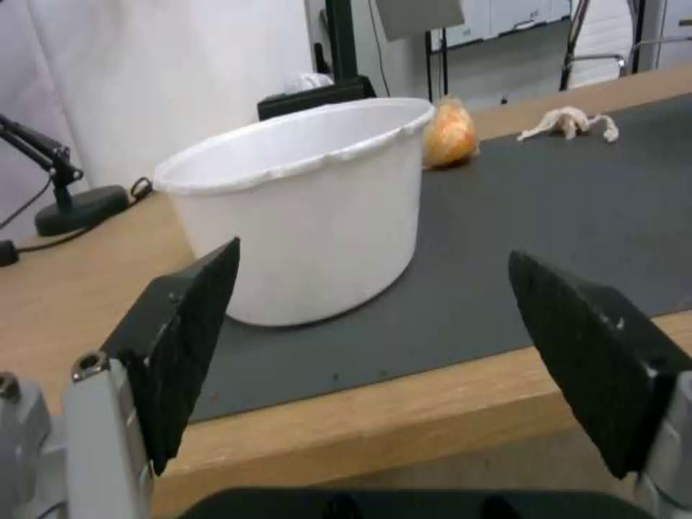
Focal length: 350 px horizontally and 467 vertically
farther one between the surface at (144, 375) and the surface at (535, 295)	The surface at (535, 295)
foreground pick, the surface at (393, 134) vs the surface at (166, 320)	The surface at (166, 320)
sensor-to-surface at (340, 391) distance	8.1 inches
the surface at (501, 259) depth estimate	10.9 inches
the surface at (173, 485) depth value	7.5 inches
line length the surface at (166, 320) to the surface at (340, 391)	5.3 inches
